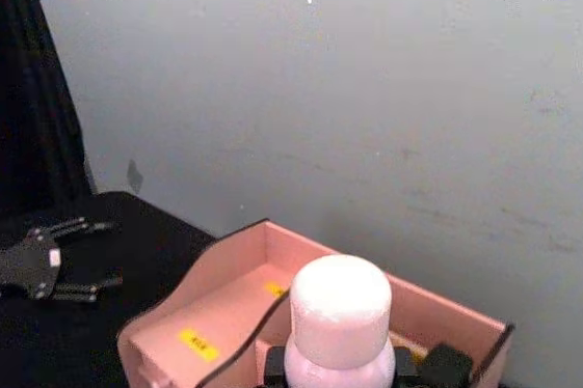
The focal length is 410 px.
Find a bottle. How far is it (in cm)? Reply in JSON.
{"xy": [339, 352], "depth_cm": 12.5}
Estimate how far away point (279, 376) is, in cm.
14.5
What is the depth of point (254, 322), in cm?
39.2
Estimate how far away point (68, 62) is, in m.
0.840
